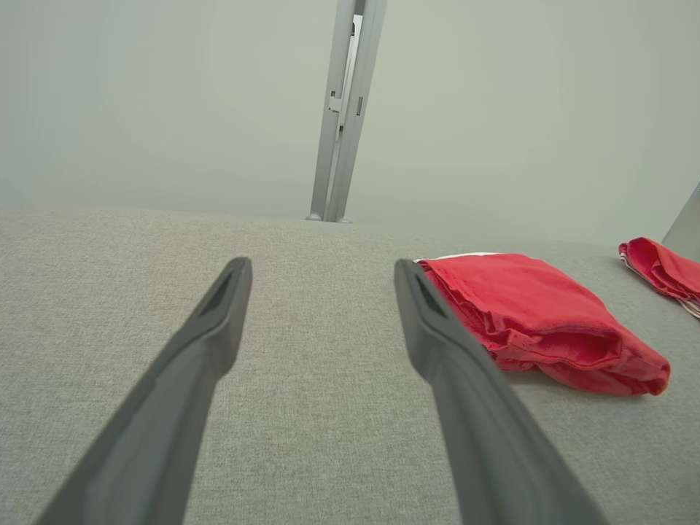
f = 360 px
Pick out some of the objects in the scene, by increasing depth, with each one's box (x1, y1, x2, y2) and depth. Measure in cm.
red folded cloth: [419, 254, 670, 395], 25.1 cm
metal post: [307, 0, 355, 220], 63.9 cm
metal post: [325, 0, 386, 222], 70.1 cm

